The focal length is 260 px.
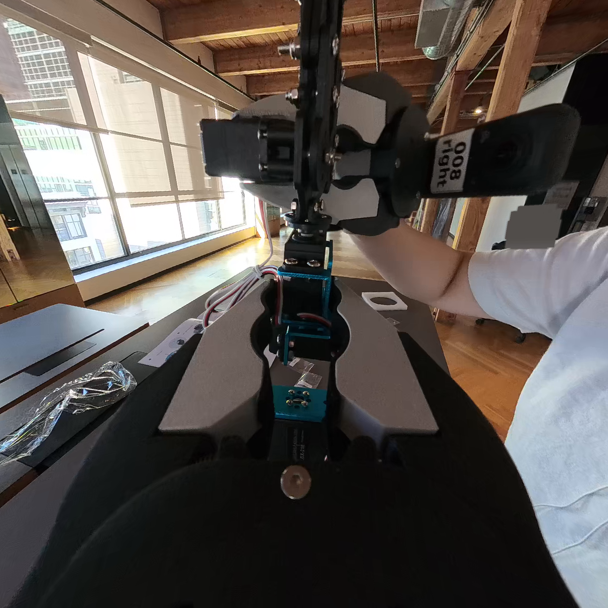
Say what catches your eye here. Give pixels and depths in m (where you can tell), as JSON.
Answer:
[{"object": "wooden post", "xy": [493, 98], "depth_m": 2.125}, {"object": "printed sheet", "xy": [171, 345]}, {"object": "dark table", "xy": [411, 315], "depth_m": 0.784}, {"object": "white sleeve", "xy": [542, 296], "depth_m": 0.296}]

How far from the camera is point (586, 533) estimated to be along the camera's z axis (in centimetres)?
20.7

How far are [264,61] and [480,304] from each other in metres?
5.806

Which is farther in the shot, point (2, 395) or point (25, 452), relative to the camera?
point (2, 395)

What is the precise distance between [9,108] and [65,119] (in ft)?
1.597

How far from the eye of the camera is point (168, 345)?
0.610m

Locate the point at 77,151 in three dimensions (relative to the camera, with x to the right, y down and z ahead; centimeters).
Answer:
(-268.0, -180.6, 302.2)

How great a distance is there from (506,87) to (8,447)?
3.230 meters

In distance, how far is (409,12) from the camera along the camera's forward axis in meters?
2.804

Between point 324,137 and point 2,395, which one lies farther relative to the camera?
point 2,395

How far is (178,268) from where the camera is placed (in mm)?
4562

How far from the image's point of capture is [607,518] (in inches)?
7.75

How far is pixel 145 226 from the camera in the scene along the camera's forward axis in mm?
4074

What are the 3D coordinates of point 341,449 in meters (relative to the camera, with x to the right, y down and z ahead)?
(0.026, 0.103, 0.180)

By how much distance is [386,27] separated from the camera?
368.5cm

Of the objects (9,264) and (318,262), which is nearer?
(318,262)

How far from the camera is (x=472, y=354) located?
2383 mm

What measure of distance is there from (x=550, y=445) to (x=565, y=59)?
5812mm
